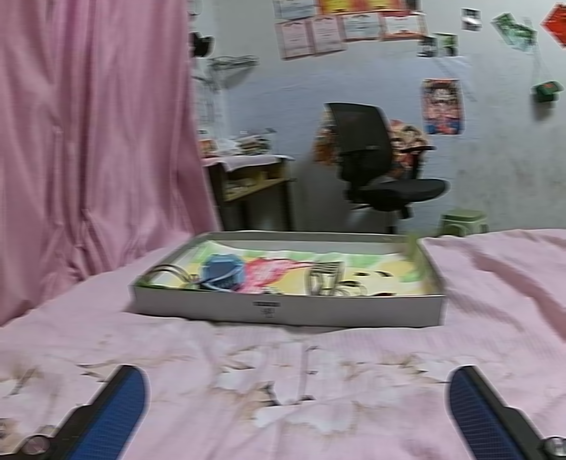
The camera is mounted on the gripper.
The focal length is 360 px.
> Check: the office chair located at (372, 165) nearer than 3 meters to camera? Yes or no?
yes
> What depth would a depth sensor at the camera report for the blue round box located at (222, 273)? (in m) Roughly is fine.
0.4 meters
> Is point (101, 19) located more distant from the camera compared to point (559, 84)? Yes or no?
no
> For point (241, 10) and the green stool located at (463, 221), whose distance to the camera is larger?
point (241, 10)
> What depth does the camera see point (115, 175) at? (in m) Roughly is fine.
1.0 meters
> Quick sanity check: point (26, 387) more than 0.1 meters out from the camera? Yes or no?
yes
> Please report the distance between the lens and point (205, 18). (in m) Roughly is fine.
2.0 meters
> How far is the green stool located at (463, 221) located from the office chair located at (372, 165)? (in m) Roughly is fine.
0.6 meters
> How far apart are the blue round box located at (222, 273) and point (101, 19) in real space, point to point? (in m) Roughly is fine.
1.1 meters
